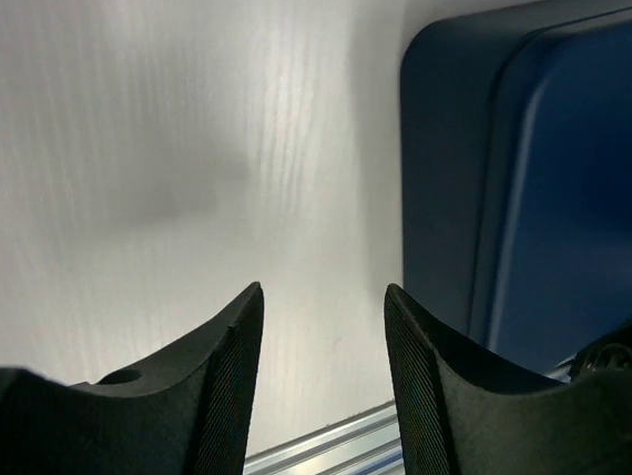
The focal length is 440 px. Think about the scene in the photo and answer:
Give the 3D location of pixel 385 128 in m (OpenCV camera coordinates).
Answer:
(0.030, -0.048, 0.189)

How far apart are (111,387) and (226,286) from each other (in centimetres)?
12.3

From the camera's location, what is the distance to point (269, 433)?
0.250 meters

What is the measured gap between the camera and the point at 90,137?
14.0 cm

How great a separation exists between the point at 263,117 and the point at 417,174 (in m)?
0.074

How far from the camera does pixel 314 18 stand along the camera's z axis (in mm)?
154

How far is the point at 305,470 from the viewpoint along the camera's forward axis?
284 mm

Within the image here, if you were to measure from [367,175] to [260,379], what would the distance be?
0.384ft

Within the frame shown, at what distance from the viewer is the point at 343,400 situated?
0.267 m

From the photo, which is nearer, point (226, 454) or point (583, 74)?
point (226, 454)

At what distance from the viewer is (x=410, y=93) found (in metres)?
0.179

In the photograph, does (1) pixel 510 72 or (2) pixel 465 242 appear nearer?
(1) pixel 510 72

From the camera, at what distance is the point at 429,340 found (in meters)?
0.093

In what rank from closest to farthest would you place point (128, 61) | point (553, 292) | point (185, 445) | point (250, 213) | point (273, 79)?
1. point (185, 445)
2. point (128, 61)
3. point (273, 79)
4. point (250, 213)
5. point (553, 292)

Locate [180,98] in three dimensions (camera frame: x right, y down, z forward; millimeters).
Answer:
(-45, -47, 147)

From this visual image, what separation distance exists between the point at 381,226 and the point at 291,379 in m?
0.096

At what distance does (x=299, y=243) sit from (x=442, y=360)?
121mm

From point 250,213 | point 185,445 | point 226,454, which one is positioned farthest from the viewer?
point 250,213

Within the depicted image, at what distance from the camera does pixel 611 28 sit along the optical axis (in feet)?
0.443

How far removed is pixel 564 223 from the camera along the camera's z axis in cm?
17.8

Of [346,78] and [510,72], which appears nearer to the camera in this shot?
[510,72]

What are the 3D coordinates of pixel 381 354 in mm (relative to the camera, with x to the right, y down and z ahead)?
(40, 71, 264)

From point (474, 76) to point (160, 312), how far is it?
151mm
